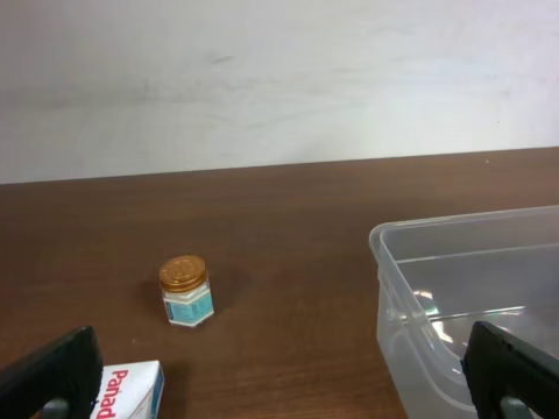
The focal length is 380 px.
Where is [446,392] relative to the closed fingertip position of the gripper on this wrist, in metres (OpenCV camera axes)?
(0.082, 0.056, 0.088)

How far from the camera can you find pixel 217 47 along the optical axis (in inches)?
21.23

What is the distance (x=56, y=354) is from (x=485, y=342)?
94mm

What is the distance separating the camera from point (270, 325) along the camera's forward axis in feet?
1.065

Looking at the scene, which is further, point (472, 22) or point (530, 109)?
point (530, 109)

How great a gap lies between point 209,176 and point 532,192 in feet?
1.544

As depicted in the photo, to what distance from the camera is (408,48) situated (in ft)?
1.828

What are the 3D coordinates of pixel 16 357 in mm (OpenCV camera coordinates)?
(-212, 120, 307)

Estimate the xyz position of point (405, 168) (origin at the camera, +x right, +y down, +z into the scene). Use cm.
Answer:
(20.2, -6.6, 59.9)

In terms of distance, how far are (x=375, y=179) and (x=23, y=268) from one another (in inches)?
18.16

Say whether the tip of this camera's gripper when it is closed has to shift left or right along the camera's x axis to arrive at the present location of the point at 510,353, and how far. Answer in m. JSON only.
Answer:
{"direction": "right", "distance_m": 0.047}

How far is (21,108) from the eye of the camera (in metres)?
0.561

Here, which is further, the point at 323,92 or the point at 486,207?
the point at 323,92

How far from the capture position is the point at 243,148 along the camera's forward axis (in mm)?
614

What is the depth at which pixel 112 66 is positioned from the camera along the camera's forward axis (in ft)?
1.779

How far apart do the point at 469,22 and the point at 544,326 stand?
446 millimetres

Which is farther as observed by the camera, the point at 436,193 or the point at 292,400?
the point at 436,193

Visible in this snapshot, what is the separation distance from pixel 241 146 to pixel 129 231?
22.8 centimetres

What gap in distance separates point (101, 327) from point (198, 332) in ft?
0.285

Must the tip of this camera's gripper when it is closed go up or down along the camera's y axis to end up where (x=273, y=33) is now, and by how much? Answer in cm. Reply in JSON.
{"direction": "up", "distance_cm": 28.4}

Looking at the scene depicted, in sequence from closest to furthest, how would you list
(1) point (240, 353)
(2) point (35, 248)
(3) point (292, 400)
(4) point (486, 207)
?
(3) point (292, 400) < (1) point (240, 353) < (2) point (35, 248) < (4) point (486, 207)

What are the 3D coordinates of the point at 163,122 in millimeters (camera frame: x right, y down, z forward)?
(-178, -134, 585)

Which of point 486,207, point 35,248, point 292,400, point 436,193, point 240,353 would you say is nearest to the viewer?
point 292,400

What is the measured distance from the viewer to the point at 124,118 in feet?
1.895

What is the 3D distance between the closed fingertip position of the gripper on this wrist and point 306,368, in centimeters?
21.0

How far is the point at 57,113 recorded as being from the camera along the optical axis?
56.8cm

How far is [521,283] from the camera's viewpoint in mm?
307
